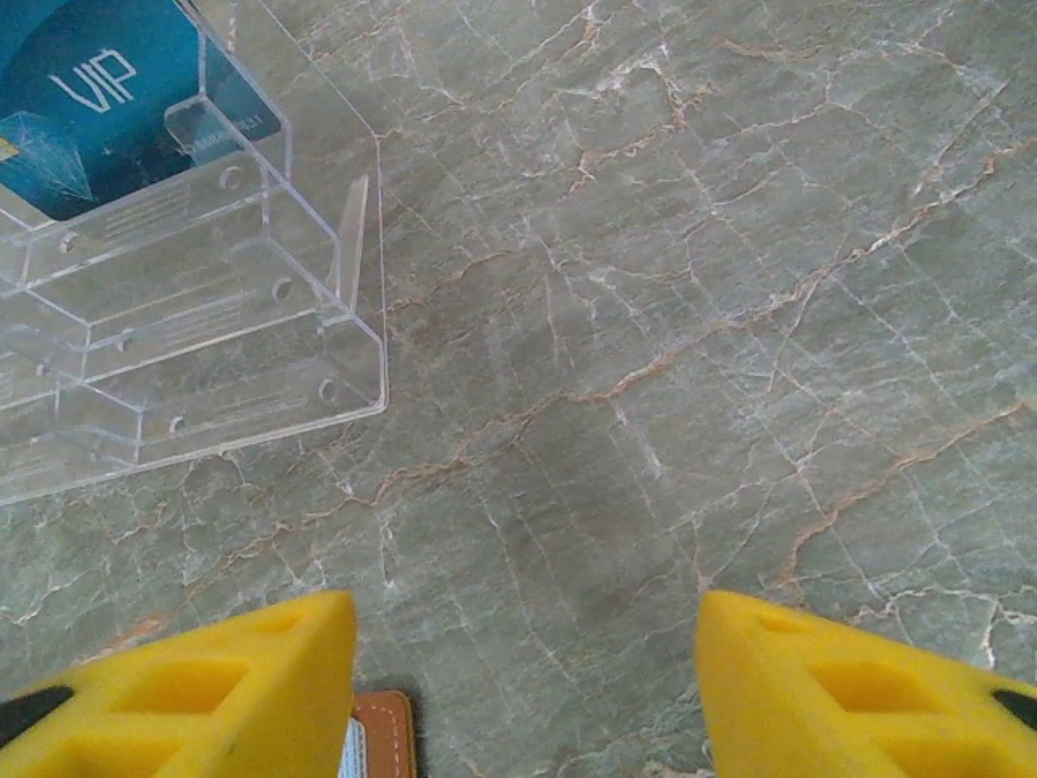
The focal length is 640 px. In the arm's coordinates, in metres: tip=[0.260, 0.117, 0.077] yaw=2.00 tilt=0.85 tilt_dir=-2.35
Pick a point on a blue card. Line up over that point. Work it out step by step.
Blue card: at (94, 72)
Going straight down, the gripper lands at: (628, 612)
Gap right in the image ~ -0.104 m
Gap up in the image ~ 0.123 m
Image right, in the arm's axes = (cos(yaw), sin(yaw)) = (cos(2.00), sin(2.00)) = (-0.416, 0.909)
Image up, in the arm's axes = (-sin(yaw), cos(yaw)) = (-0.909, -0.416)
Move = gap right * image right + gap up * image up = -0.104 * (-0.416, 0.909) + 0.123 * (-0.909, -0.416) = (-0.069, -0.146) m
Target = tip + move = (0.260, 0.117) + (-0.069, -0.146) = (0.191, -0.029) m
Length of the move = sqrt((-0.069)**2 + (-0.146)**2) = 0.161 m
Lined up before moving (within 0.02 m)? 0.161 >= 0.02, so no
